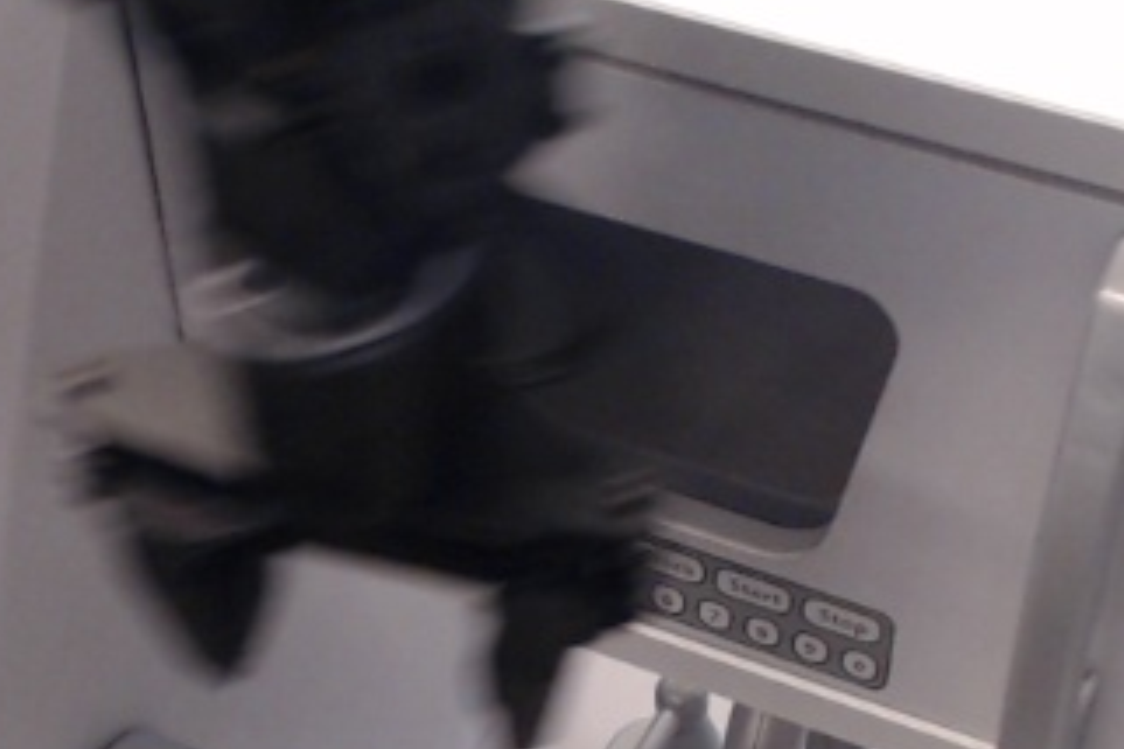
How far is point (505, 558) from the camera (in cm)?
35.3
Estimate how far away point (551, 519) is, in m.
0.348
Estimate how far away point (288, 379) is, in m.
0.319
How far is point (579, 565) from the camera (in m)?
0.347
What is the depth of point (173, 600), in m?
0.379
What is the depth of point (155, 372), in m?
0.353
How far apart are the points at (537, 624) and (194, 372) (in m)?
0.071
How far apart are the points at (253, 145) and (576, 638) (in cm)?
11.3
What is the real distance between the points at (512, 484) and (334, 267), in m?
0.060
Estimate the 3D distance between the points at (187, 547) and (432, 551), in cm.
4.2
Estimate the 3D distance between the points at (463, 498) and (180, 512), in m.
0.054
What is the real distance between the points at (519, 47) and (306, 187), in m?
0.035
